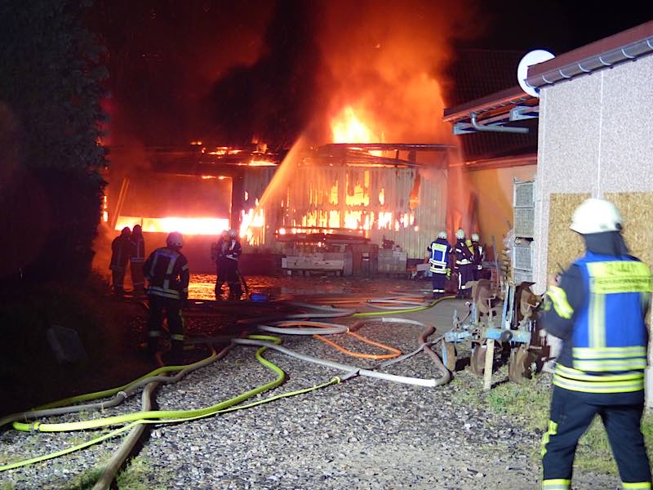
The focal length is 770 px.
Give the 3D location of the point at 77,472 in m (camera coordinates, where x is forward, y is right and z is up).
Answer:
(5.04, -1.64, -1.49)

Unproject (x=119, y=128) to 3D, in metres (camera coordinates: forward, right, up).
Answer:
(27.11, -7.31, 4.11)

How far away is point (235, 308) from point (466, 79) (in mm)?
19081

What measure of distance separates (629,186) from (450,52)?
24.8m

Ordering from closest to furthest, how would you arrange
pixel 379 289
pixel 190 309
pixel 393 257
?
pixel 190 309 → pixel 379 289 → pixel 393 257

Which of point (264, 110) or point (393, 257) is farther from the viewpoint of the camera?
point (264, 110)

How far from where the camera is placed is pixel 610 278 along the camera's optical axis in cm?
386

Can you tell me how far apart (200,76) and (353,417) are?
24.5m

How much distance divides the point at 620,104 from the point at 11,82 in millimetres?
7138

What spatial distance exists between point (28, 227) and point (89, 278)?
1691mm

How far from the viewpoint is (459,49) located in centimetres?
3183

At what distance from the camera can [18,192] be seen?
937 centimetres

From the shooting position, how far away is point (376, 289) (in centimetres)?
1725

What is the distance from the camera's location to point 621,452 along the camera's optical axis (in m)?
3.95

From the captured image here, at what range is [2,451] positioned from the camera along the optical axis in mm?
5512

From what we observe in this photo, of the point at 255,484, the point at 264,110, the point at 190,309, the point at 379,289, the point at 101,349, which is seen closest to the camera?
the point at 255,484

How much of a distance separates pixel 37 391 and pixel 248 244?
47.8 ft

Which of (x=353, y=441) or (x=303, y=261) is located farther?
(x=303, y=261)

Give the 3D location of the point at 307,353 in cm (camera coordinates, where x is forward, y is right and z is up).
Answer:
(955, -24, -135)

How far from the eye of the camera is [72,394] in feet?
23.6

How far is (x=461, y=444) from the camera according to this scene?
5941 mm

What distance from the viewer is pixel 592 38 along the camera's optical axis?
35906mm

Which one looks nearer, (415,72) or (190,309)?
(190,309)
